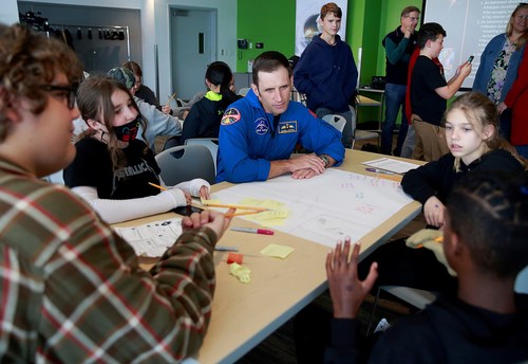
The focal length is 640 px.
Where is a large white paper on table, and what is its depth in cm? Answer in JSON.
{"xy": [326, 203], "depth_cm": 215.9}
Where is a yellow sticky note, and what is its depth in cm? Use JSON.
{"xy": [277, 251], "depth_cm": 178.3}
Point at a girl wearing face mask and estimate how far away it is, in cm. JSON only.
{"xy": [119, 158], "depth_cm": 219.3}
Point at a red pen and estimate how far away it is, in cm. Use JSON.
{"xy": [253, 231], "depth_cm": 190.5}
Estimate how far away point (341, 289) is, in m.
1.572
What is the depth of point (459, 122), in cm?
233.3
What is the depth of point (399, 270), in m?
2.066
